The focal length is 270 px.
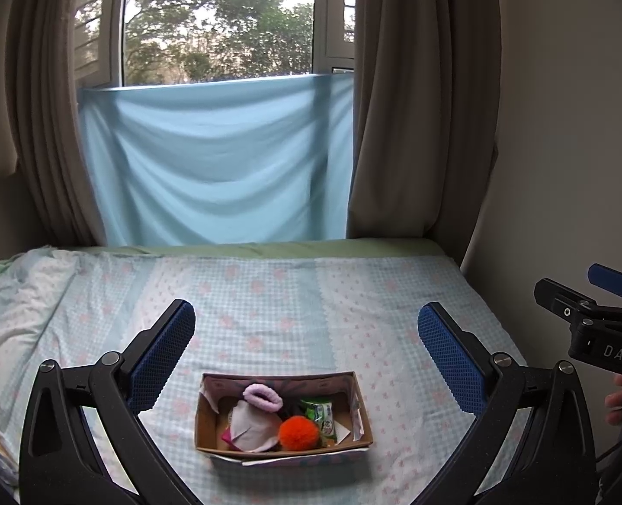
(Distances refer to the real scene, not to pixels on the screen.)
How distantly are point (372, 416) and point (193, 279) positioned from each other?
2.231 ft

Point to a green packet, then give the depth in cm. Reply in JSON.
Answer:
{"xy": [322, 414], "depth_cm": 47.0}

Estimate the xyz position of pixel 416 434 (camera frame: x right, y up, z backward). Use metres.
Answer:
(0.232, -0.411, -0.457)

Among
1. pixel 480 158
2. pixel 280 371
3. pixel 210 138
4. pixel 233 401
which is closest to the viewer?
pixel 233 401

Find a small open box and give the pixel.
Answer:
(284, 449)

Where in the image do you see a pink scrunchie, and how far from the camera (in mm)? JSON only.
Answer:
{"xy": [263, 396], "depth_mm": 465}

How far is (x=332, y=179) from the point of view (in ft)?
3.702

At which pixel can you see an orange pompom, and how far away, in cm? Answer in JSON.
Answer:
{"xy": [299, 433], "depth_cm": 40.2}

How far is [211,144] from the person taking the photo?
0.964 m

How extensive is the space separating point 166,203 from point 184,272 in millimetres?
438

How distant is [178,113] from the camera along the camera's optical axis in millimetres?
868

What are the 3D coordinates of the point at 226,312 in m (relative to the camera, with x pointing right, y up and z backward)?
(-0.244, -0.178, -0.739)

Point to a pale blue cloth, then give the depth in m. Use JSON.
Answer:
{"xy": [217, 179], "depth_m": 1.055}

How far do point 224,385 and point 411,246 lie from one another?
2.776ft

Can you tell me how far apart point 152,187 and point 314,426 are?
1.129 m

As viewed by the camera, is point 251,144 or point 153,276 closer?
point 153,276

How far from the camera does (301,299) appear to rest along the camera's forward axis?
0.793 meters

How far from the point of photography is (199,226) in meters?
1.178

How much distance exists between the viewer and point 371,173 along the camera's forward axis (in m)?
0.902

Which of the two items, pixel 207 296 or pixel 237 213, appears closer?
pixel 207 296

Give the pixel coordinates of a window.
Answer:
[217,23]

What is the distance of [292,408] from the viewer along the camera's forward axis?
1.596 ft

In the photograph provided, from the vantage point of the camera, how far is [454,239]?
41.50 inches
